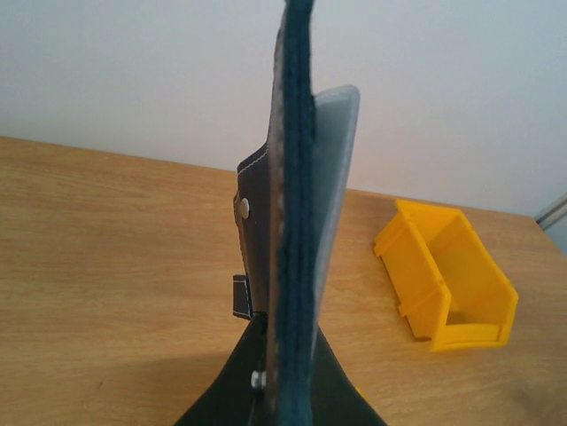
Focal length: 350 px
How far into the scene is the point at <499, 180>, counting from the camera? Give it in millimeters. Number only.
637

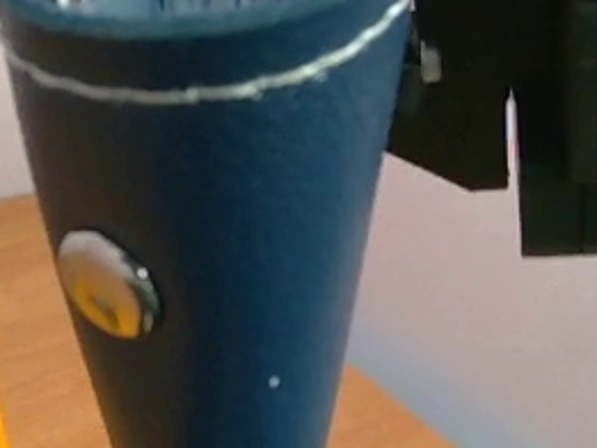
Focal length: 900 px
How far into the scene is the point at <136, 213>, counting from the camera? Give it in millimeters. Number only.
45

